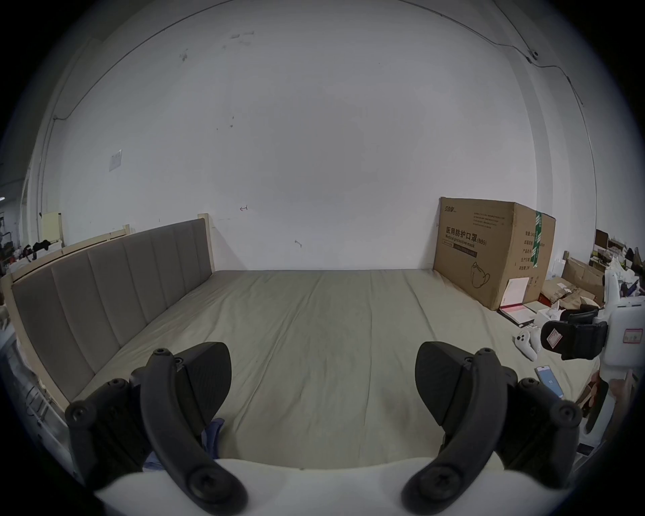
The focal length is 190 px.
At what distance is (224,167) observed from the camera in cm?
98.5

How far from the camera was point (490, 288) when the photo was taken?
65.7 cm

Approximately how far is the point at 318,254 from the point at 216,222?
0.685 meters

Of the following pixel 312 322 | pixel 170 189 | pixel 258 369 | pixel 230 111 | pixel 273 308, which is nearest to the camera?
pixel 258 369

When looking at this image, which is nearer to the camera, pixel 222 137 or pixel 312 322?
pixel 312 322

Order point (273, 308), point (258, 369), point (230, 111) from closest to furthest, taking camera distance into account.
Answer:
point (258, 369) < point (273, 308) < point (230, 111)

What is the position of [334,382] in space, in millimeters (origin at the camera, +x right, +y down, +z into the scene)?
(27, 293, 392)

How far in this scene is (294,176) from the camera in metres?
1.026

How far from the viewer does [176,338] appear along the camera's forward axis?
482mm

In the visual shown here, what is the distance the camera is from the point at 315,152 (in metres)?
0.989

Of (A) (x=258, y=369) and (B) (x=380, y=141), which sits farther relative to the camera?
(B) (x=380, y=141)

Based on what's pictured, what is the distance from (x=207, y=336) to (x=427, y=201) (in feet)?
4.399

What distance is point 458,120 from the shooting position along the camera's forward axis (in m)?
0.892

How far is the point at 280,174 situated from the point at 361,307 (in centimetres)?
84.0

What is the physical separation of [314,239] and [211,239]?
66.9cm

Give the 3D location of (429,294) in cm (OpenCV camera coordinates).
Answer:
(51.0, 17.2, 81.5)

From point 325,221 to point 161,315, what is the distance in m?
0.972

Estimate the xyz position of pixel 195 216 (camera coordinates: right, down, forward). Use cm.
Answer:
(-83.3, -27.6, 105.7)

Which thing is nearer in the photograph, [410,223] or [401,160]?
[401,160]

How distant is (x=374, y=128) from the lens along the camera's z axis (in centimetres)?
94.7

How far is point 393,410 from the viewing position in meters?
0.303

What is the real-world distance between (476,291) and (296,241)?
1.039 m

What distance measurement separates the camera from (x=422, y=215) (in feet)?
3.629
